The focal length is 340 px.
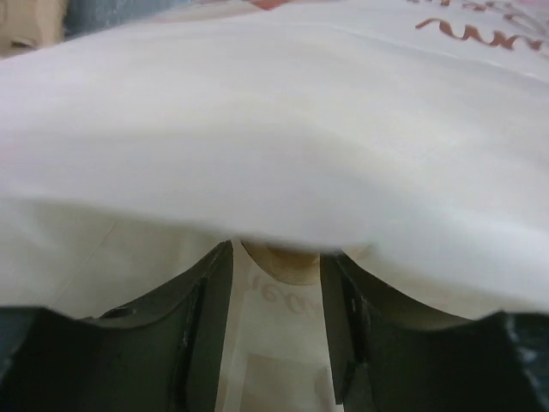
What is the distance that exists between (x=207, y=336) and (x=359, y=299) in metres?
0.045

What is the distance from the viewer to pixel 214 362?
0.355 feet

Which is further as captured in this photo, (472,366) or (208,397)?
(208,397)

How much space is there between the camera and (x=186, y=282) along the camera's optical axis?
3.81 inches

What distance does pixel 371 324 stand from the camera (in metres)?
0.071

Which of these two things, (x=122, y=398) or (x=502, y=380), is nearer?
(x=502, y=380)

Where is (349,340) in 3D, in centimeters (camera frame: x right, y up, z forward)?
(1.9, -3.5, 8.9)

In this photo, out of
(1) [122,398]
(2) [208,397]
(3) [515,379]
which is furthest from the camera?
(2) [208,397]

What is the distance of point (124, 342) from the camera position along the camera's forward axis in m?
0.048

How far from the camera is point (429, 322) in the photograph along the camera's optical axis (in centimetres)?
6.6

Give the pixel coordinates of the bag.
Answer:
[274, 129]

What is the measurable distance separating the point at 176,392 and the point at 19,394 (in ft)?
0.149

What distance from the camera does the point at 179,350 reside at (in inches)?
2.89

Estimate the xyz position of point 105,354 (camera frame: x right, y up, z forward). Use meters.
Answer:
(-0.025, -0.021, 0.048)

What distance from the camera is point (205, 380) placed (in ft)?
0.315

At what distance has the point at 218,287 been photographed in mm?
115

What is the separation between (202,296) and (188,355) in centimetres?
1.7

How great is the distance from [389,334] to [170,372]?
4.4 centimetres
